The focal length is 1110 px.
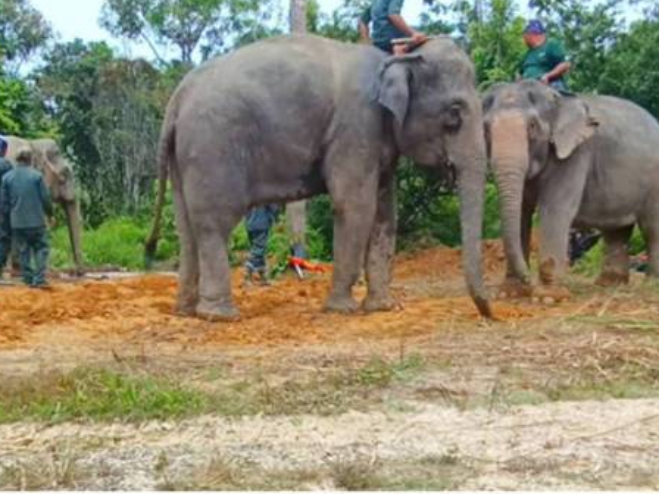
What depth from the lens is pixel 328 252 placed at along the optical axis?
1913cm

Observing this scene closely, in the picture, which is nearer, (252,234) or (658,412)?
(658,412)

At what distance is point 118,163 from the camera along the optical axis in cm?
2676

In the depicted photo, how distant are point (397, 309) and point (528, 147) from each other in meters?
1.85

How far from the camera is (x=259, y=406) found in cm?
493

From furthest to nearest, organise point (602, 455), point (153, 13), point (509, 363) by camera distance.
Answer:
point (153, 13)
point (509, 363)
point (602, 455)

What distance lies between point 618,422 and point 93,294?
242 inches

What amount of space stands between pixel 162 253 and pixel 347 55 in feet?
38.8

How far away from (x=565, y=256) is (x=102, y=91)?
19.1 m

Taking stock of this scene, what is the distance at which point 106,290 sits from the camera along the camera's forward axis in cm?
1023

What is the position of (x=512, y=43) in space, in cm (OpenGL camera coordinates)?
(310, 344, -1870)

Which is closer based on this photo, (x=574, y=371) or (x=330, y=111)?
(x=574, y=371)

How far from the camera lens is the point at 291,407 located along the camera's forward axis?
16.1 ft

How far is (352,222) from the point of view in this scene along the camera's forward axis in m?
8.30

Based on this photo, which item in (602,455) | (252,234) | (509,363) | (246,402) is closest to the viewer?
(602,455)

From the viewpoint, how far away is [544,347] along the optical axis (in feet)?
21.1

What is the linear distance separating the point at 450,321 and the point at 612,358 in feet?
6.63

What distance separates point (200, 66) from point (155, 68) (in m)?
20.3

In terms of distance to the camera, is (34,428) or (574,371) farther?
(574,371)

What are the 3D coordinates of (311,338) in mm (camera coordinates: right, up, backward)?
(-119, -594, -7210)

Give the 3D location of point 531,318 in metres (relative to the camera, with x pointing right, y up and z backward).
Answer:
(1.45, -0.51, -7.94)

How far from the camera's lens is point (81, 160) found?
27.0 meters

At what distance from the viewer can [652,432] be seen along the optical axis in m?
4.53
